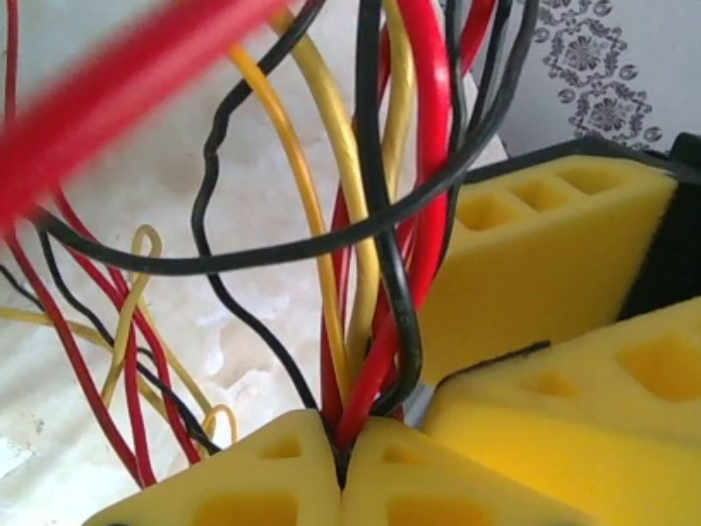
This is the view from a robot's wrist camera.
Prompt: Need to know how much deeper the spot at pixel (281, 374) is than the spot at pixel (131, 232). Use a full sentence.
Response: The extra depth of the spot at pixel (281, 374) over the spot at pixel (131, 232) is 4.8 centimeters.

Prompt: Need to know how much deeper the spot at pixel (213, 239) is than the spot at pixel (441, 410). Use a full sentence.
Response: The extra depth of the spot at pixel (213, 239) over the spot at pixel (441, 410) is 21.6 centimeters.

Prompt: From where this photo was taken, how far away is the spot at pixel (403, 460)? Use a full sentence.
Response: The camera sees the spot at pixel (403, 460) at a depth of 8.1 centimeters.

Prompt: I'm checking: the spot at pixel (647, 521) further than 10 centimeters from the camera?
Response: nope

